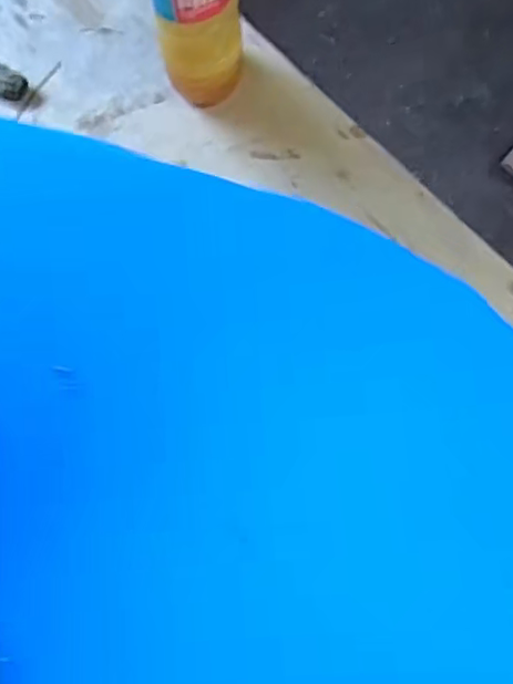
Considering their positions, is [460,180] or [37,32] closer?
[37,32]

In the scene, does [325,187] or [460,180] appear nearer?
[325,187]

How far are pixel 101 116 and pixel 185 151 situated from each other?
9.3cm

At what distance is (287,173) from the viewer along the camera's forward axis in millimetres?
635

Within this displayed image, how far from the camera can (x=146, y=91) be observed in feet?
2.137

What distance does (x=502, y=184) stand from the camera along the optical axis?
3.804ft

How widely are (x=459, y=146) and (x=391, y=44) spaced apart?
22.1cm

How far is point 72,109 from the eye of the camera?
653mm

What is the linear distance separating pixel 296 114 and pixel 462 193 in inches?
24.33

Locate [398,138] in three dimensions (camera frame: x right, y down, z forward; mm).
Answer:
(251, -362, 1178)

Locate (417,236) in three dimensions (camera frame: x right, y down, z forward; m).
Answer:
(0.149, -0.098, 0.613)

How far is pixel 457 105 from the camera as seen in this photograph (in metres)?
1.177

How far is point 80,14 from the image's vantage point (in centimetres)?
66.2

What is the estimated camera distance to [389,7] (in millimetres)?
1190

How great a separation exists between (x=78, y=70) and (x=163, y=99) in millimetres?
95

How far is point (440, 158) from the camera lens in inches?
46.07

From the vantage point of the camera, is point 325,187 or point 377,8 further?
point 377,8

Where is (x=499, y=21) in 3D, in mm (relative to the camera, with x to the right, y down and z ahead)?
(425, -563, 1180)

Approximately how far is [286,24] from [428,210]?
2.337 feet

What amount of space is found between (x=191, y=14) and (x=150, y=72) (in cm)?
15.4

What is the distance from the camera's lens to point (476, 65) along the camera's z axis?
118.0 cm
